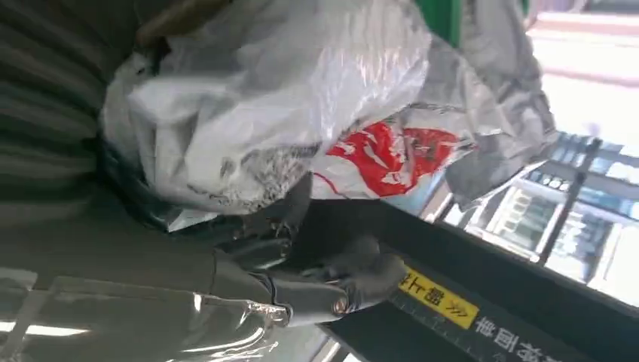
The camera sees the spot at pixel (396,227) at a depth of 13.5in.
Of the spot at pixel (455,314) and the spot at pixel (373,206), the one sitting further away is the spot at pixel (373,206).
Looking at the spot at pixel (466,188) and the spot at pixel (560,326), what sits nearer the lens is the spot at pixel (560,326).
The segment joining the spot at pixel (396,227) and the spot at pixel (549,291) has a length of 5.5in.
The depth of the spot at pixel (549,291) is 10.3in.
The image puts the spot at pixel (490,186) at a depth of 14.1in.
